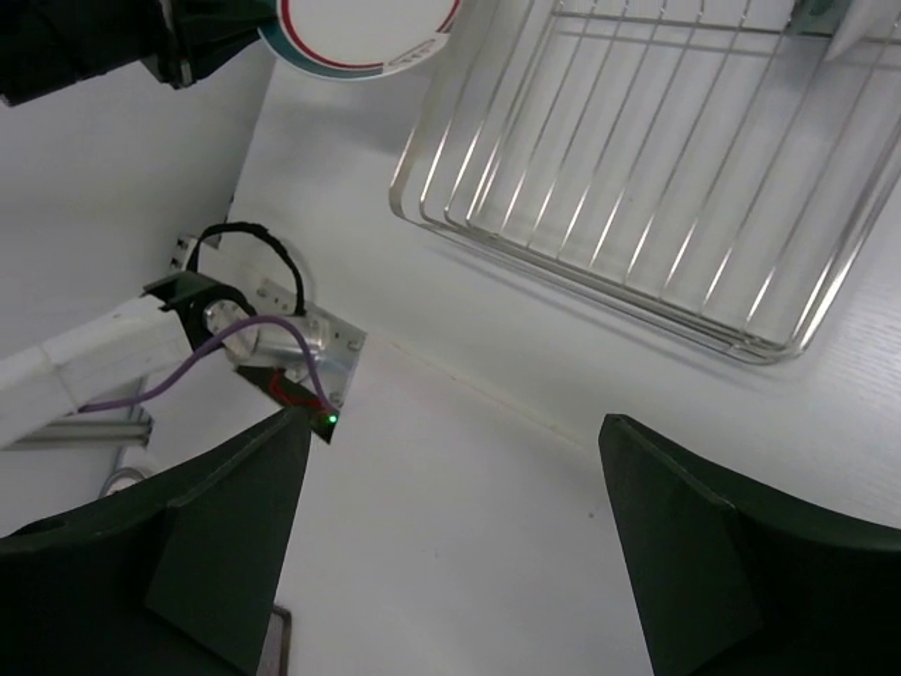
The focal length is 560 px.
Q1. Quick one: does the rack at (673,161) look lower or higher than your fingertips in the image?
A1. Higher

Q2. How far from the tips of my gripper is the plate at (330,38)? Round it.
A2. Approx. 39 cm

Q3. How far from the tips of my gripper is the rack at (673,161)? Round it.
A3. Approx. 35 cm

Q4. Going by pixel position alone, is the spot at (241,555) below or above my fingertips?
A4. Below

